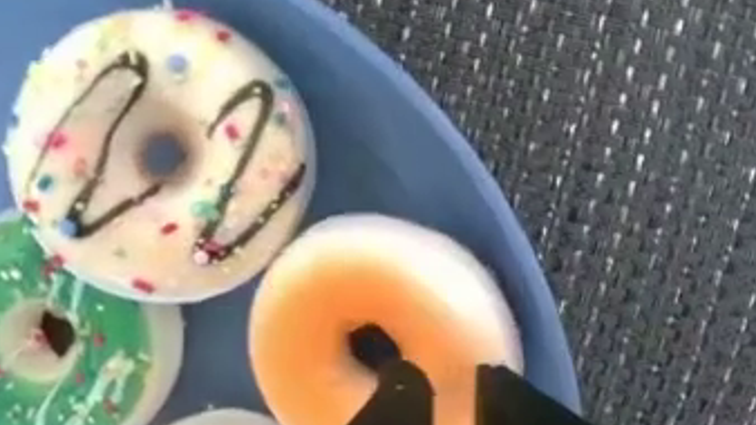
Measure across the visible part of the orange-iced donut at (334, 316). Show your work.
Real size ≈ 4.3 cm
Opposite edges: (251, 322), (522, 359)
Size in pixels = sqrt((522 - 251)^2 + (359 - 322)^2) = 274 px
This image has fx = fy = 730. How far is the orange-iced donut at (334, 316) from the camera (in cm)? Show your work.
Depth = focal length * real size / size in pixels = 730 * 4.3 / 274 = 11.5 cm
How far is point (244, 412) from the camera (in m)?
0.133
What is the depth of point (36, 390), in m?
0.125
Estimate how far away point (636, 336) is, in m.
0.145
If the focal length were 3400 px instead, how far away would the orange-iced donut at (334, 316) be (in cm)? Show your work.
Depth = focal length * real size / size in pixels = 3400 * 4.3 / 274 = 53.4 cm
